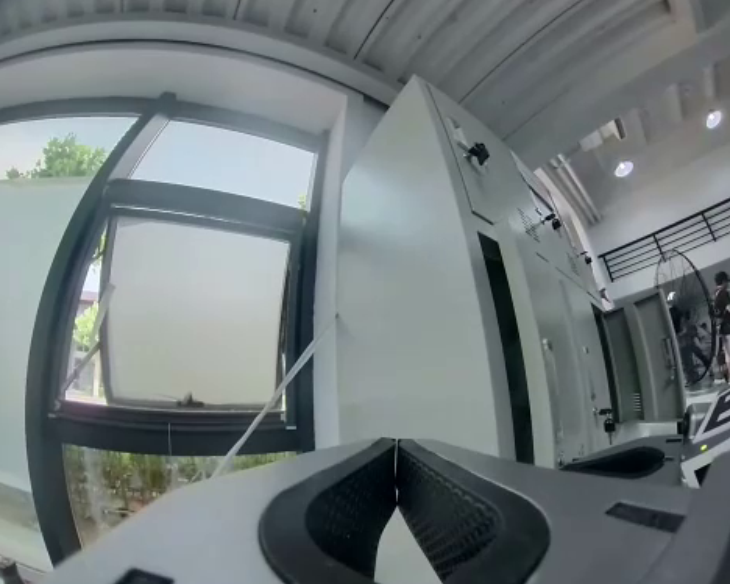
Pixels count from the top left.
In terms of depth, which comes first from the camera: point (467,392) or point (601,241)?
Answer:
Point (467,392).
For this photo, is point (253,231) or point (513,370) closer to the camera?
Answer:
Point (513,370).
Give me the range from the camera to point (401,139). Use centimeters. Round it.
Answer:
45 centimetres.
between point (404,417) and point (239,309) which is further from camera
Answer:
Point (239,309).
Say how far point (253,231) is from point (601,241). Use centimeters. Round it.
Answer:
710 centimetres.
